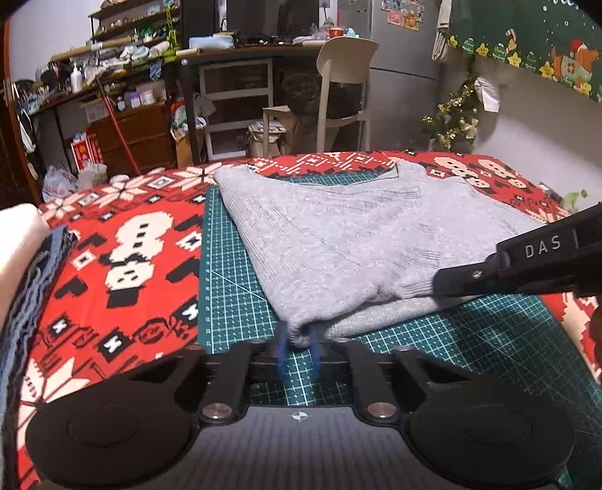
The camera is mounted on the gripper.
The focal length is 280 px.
Input: In this photo, does the spot at pixel (532, 302) lie less than 8.7 cm from the point the shot was taken from?
Output: No.
Input: From the camera's point of view, is the spot at pixel (443, 215) more than 60 cm away?
Output: No.
Input: How much distance separates the camera from the spot at pixel (232, 139)?
Output: Approximately 168.6 cm.
Input: Distance from camera: which is greater, the spot at pixel (237, 354) or the spot at pixel (402, 230)?
Output: The spot at pixel (402, 230).
Input: Checking: how far is the spot at pixel (476, 118) from my camera right now?
Output: Approximately 115.8 cm.
